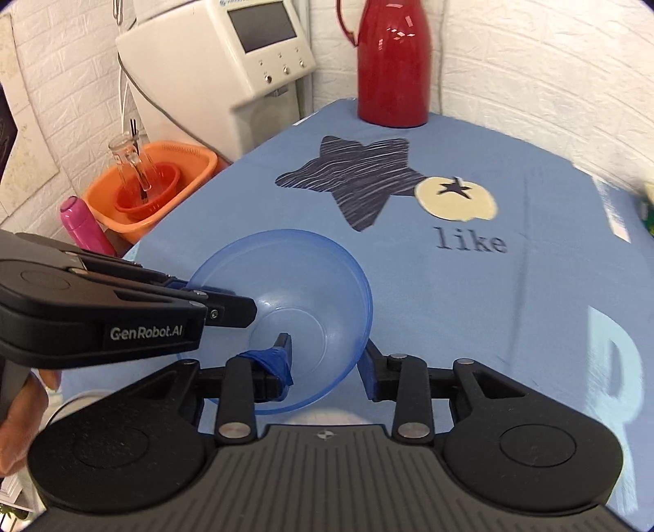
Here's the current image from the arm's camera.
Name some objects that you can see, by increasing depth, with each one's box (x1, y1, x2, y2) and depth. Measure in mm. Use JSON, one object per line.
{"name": "red thermos jug", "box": [336, 0, 432, 128], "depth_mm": 396}
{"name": "pink bottle", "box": [60, 196, 116, 257], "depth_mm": 415}
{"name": "clear glass mug", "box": [108, 132, 164, 207], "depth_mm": 579}
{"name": "orange plastic basin", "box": [83, 141, 228, 243], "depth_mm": 640}
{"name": "red plastic bowl", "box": [115, 162, 181, 221], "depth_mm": 666}

